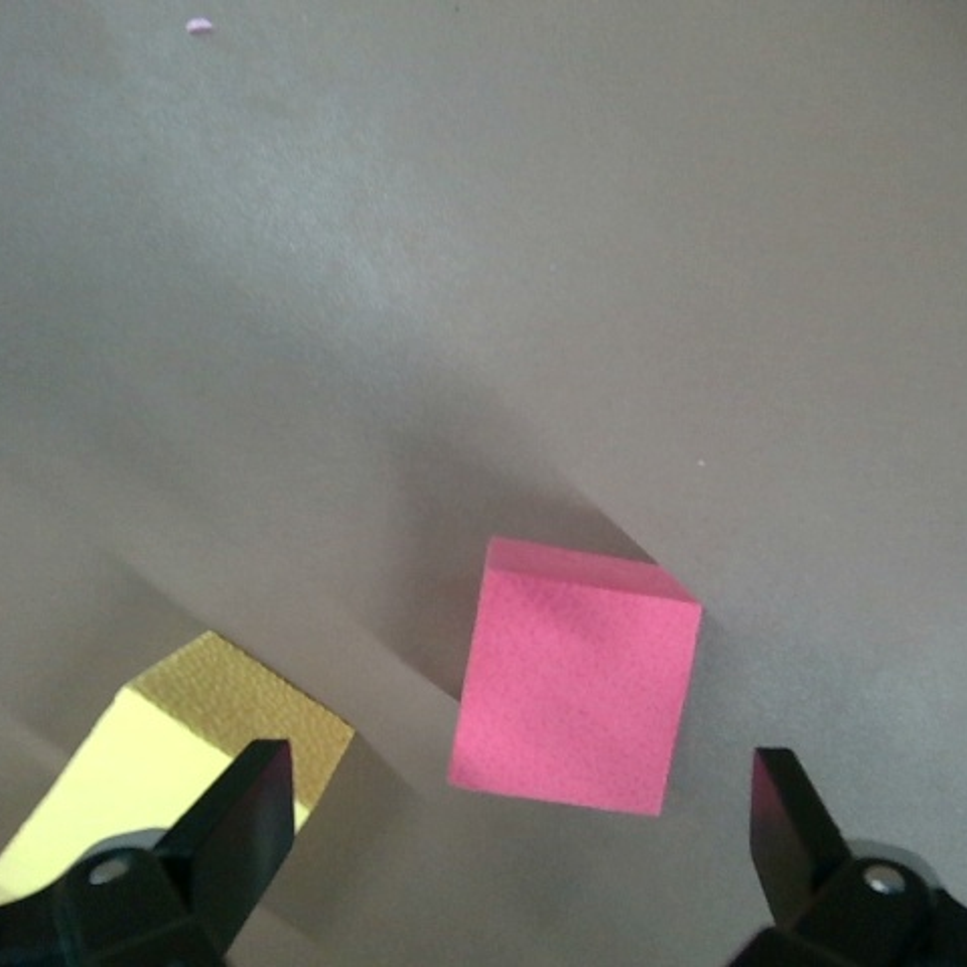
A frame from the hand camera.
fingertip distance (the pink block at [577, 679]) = 5 cm
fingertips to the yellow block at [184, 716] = 11 cm
